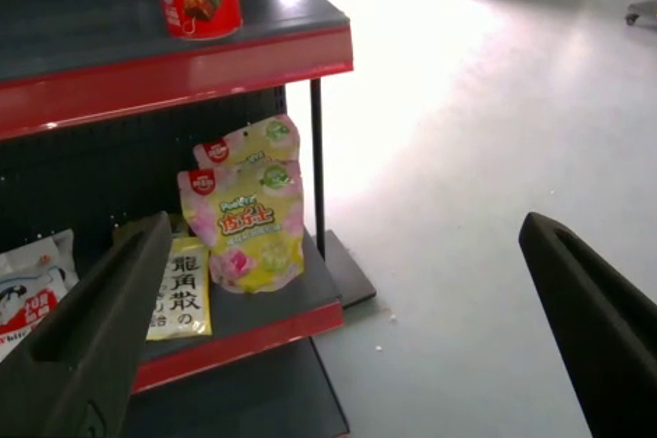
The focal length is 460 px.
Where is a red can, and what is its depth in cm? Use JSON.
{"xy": [202, 21], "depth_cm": 37.3}
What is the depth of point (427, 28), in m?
2.61
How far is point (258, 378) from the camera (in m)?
1.07
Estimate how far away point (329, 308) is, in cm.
71.9
